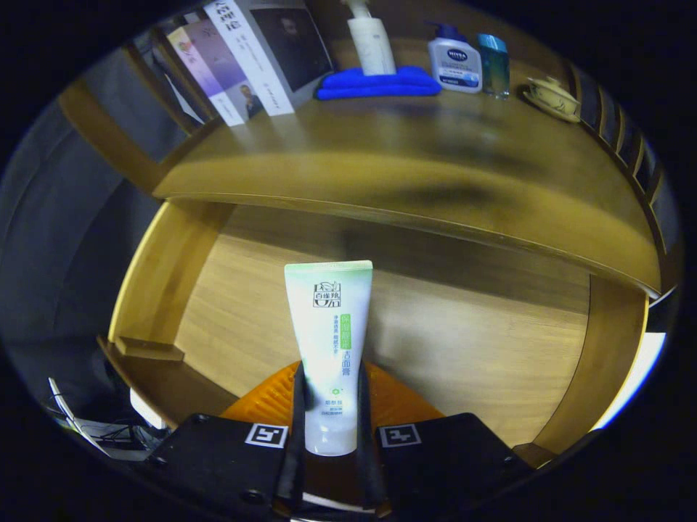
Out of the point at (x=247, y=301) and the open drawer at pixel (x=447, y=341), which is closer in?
The nearer one is the open drawer at pixel (x=447, y=341).
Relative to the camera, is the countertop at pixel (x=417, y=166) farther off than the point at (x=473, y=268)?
No.
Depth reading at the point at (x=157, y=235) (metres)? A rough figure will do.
Roughly 0.20 m from the viewpoint.
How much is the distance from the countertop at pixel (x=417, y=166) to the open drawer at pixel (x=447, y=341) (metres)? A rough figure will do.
Approximately 0.16 m.
